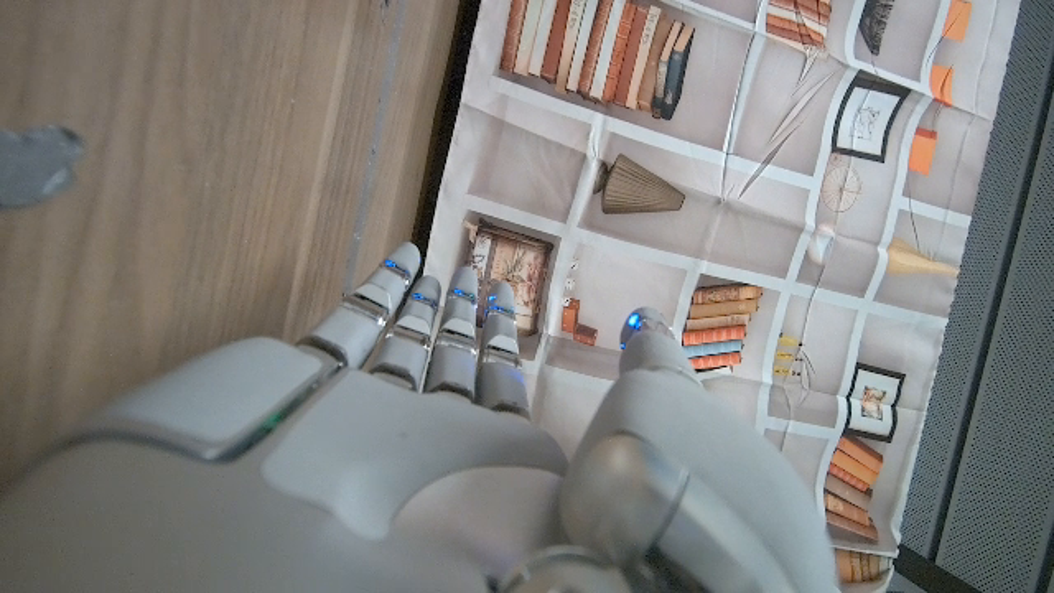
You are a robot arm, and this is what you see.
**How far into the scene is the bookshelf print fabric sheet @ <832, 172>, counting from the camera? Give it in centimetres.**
About 56 cm.

